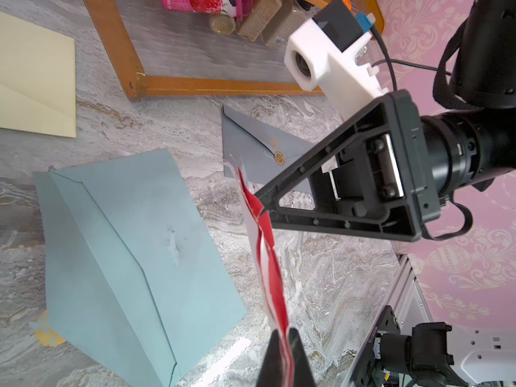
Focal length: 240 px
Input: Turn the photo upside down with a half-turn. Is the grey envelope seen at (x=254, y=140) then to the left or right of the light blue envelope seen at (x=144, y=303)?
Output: Left.
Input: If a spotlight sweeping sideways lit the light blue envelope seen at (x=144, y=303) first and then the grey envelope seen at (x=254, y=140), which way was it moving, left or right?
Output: Right.
